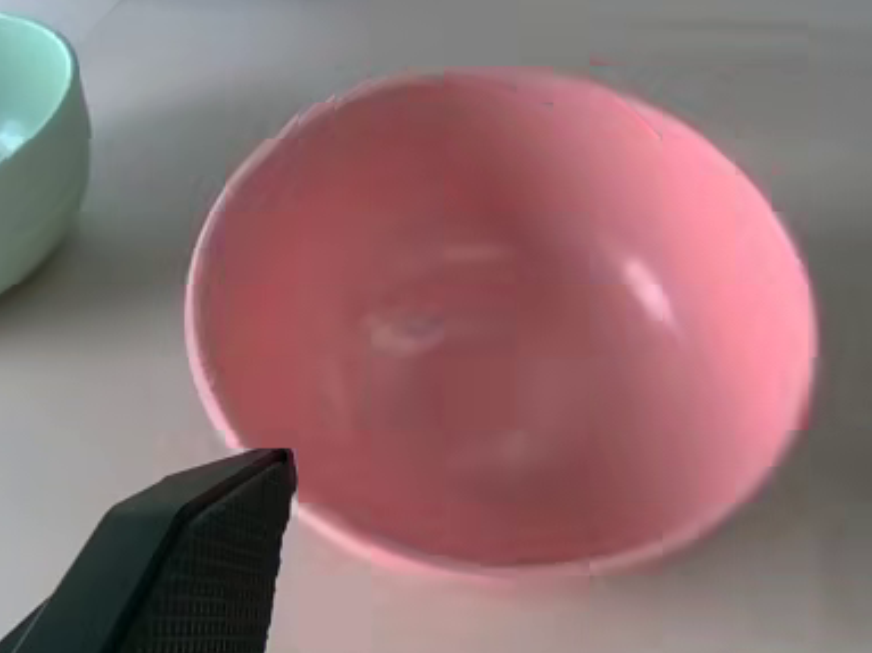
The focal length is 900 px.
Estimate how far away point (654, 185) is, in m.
0.23
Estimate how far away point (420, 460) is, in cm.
23.1
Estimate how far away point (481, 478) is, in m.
0.23
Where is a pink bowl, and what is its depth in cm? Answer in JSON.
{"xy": [497, 315], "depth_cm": 25.6}
